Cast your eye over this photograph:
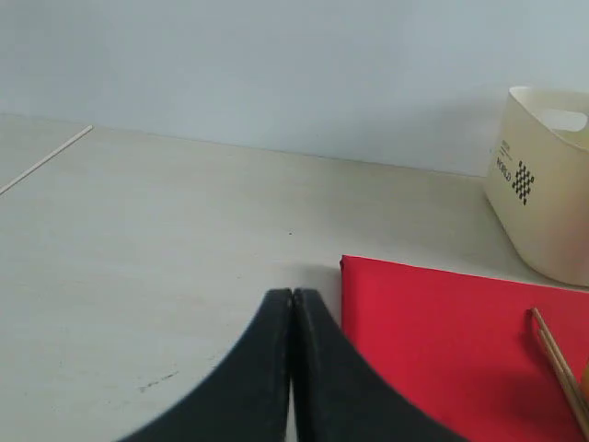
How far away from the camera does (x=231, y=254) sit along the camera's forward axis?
15.01 inches

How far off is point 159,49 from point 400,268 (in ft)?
1.20

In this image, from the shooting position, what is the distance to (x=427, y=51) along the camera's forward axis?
1.579 ft

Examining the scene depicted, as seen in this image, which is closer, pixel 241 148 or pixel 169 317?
pixel 169 317

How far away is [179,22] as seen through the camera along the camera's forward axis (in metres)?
0.50

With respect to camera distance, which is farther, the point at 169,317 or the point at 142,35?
the point at 142,35

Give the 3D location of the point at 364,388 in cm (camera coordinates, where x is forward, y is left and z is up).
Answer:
(7.3, -1.2, -3.0)

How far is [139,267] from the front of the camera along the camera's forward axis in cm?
35.9

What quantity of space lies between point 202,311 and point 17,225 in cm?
19.6

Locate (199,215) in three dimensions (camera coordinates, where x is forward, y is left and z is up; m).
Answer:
(0.430, 0.089, -0.014)

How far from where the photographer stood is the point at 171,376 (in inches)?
10.86

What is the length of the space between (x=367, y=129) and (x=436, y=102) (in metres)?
0.08

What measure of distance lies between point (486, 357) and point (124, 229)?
303 mm

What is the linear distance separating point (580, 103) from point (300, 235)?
12.28 inches

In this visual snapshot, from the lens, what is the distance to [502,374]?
0.935 ft

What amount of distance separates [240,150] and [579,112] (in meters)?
0.37

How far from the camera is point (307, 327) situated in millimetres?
94

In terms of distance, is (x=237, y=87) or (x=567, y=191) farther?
(x=237, y=87)

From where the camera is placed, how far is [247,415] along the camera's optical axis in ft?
0.21

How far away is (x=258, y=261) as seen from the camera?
0.38 metres

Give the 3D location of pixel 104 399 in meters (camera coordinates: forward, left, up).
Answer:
(0.260, 0.107, -0.113)
